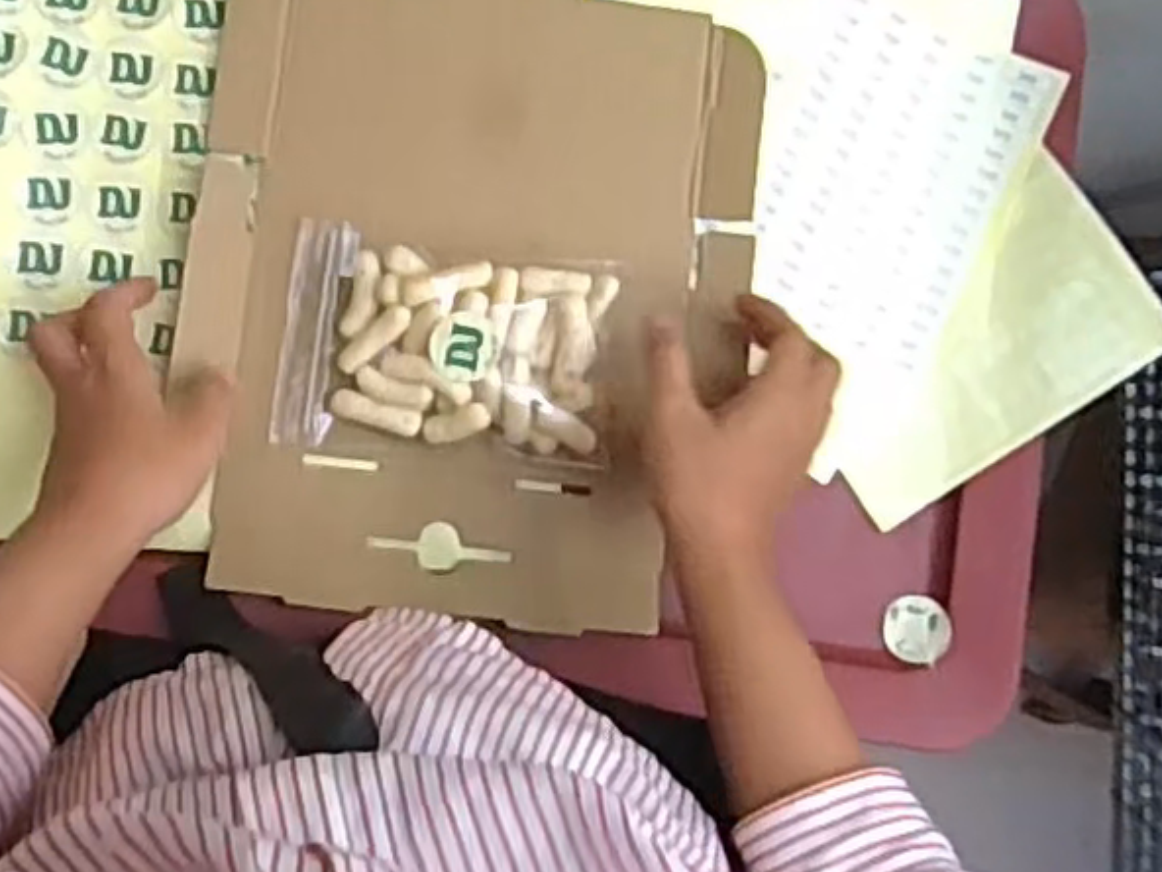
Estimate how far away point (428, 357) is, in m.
0.53
